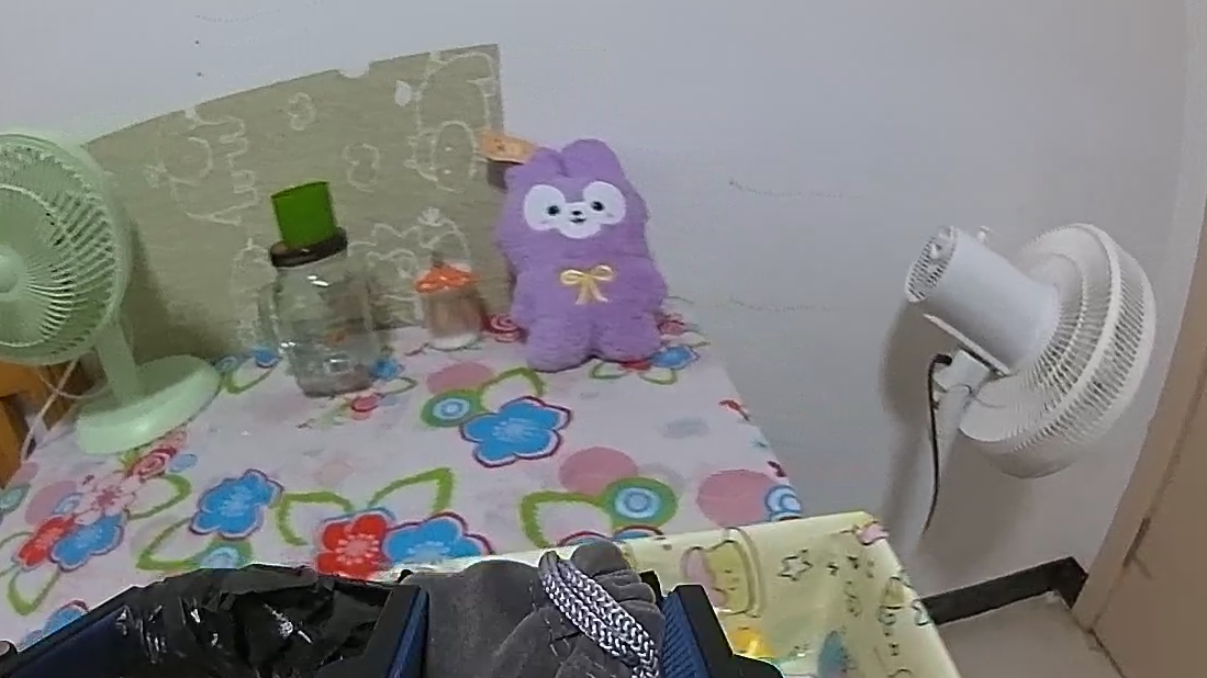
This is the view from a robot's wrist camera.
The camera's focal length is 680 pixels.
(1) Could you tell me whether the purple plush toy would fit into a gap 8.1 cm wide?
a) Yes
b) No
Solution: b
